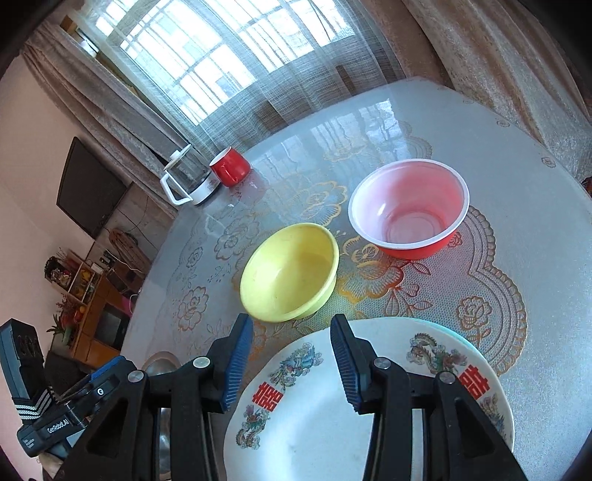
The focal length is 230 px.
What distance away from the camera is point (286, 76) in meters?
0.708

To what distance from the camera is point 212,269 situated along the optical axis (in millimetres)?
393

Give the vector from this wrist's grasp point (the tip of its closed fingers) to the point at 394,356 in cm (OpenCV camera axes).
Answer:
(6.5, 2.7, -0.3)

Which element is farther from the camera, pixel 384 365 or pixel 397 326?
pixel 397 326

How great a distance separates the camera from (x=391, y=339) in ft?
0.427

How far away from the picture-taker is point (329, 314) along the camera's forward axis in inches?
8.62

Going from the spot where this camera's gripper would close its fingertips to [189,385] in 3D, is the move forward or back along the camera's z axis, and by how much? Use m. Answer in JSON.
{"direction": "back", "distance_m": 0.066}

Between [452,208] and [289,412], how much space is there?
0.721 feet

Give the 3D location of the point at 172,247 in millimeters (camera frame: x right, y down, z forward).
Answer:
(-340, -31, 592)

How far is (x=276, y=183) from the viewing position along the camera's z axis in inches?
17.63

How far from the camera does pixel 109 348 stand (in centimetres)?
190.7

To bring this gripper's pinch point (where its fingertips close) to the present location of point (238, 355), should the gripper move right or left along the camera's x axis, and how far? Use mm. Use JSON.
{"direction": "left", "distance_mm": 24}

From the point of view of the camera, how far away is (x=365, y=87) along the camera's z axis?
0.703 meters

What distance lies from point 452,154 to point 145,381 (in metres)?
0.381

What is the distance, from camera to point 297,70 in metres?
0.672

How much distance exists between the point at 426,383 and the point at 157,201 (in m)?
1.476

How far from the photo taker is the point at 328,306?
22.5 cm

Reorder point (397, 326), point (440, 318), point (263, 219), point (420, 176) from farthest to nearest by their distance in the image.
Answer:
1. point (263, 219)
2. point (420, 176)
3. point (440, 318)
4. point (397, 326)

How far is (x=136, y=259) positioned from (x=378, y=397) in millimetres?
2165

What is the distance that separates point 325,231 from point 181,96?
118.0 centimetres

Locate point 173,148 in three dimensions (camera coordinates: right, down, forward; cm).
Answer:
(-57.1, -53.5, 90.2)

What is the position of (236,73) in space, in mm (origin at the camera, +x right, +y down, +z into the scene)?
(-252, -859, 775)

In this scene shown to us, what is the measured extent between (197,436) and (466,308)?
0.198m

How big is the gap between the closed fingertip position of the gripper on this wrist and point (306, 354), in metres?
0.046

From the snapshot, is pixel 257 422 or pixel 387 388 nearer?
pixel 387 388

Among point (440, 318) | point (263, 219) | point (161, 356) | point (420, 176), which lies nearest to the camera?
point (440, 318)
